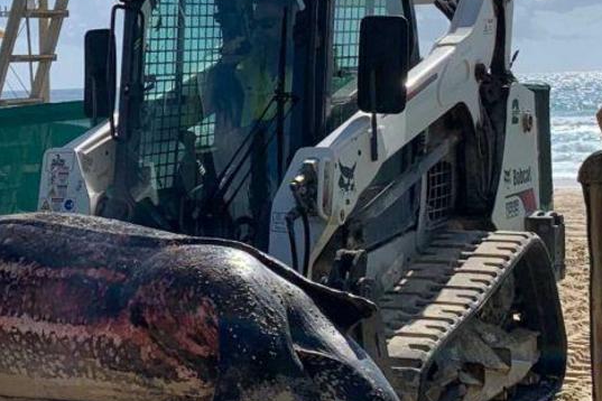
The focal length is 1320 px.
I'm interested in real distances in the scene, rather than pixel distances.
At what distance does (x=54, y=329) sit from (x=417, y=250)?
3109 millimetres

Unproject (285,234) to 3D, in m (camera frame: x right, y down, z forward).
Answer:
(-0.07, 0.15, 5.81)

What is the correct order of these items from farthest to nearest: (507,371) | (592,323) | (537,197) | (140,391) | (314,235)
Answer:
(537,197) → (507,371) → (314,235) → (140,391) → (592,323)

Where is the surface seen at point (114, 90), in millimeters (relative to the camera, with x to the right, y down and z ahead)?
(-965, -574, 6836)

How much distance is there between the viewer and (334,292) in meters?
5.05

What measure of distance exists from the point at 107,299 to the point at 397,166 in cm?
284

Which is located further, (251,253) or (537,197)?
(537,197)

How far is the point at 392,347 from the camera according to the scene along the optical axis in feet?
19.6

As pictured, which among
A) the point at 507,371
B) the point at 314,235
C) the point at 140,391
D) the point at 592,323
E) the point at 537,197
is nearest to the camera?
the point at 592,323

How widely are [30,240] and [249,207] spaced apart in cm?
165

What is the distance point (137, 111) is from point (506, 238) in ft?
7.45

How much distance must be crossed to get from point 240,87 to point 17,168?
9.96 feet

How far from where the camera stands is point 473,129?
784cm

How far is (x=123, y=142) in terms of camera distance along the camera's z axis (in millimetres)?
6694

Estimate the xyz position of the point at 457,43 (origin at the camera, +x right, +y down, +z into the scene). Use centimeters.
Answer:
(89, -89, 761)

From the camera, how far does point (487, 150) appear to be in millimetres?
7992

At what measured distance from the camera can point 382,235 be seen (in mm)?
6907

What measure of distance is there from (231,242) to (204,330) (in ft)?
1.52

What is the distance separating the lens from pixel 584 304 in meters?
10.4

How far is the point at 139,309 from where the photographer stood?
4.57 m

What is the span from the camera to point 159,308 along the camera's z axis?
4.54 m

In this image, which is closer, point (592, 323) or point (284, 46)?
point (592, 323)

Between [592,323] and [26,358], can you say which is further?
[26,358]
